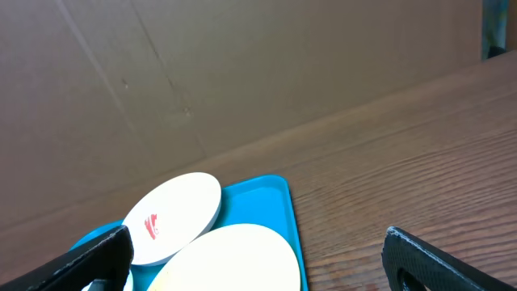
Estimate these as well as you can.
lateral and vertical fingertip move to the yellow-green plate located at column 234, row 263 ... left 2.8 centimeters, down 19.8 centimeters
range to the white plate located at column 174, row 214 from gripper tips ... 40.3 centimeters
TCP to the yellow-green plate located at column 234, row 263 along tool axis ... 16.2 centimeters
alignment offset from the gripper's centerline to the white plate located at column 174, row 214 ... left 14.5 centimeters, down 23.3 centimeters
